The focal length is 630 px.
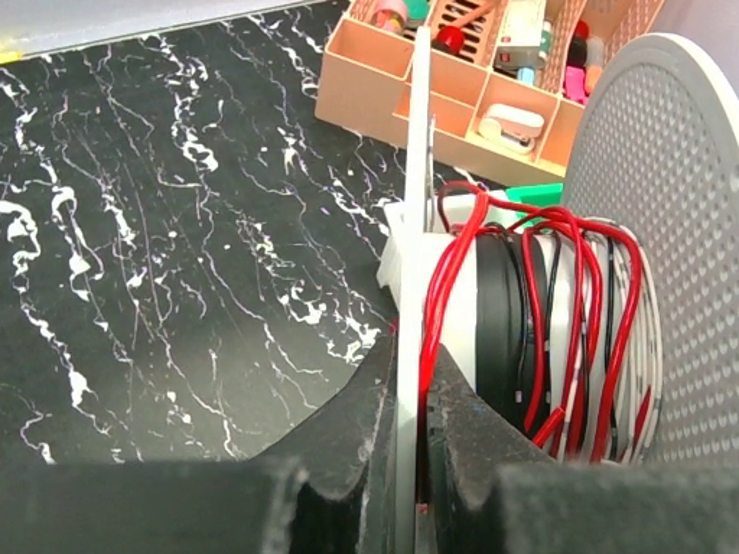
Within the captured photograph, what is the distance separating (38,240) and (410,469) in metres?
0.537

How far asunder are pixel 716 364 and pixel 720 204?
0.031m

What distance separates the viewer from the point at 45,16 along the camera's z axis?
0.655 meters

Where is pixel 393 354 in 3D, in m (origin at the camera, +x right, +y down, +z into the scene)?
(0.005, 0.016, 0.130)

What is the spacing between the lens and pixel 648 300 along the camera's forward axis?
0.145 meters

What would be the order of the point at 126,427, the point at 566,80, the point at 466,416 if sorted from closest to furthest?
the point at 466,416
the point at 126,427
the point at 566,80

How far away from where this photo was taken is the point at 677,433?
0.423 feet

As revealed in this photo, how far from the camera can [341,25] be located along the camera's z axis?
2.117 feet

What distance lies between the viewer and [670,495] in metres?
0.031

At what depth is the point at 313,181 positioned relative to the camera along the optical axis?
2.101ft

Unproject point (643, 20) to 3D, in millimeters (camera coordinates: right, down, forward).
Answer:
(327, -306, 717)

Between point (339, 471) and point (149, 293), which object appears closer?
point (339, 471)

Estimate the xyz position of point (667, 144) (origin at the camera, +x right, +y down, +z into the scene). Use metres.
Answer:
(0.072, -0.032, 0.144)

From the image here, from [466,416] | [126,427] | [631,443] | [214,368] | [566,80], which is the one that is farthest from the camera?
[566,80]

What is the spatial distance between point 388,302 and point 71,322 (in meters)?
0.264

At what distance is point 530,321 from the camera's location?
157 millimetres

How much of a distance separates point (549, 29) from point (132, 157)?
543mm

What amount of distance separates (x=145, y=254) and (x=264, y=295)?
10.9 centimetres

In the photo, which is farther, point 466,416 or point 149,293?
point 149,293

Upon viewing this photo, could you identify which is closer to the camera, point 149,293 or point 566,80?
point 149,293

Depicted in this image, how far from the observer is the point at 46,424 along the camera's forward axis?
473mm

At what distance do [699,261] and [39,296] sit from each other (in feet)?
1.707

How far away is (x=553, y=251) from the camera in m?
0.164
